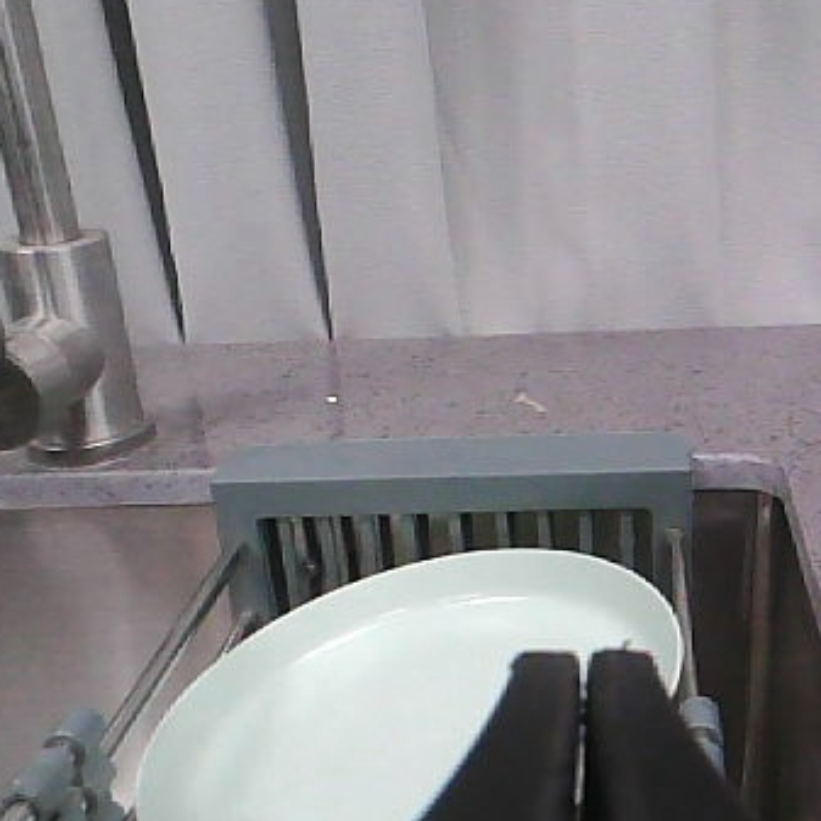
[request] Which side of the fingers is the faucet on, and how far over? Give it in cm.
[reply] Left: 20.5 centimeters
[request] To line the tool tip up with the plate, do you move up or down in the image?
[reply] Down
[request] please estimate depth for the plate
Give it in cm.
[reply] Roughly 41.1 centimeters
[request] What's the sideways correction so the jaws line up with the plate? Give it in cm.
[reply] Left: 9.5 centimeters
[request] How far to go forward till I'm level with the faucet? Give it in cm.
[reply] Roughly 34.1 centimeters
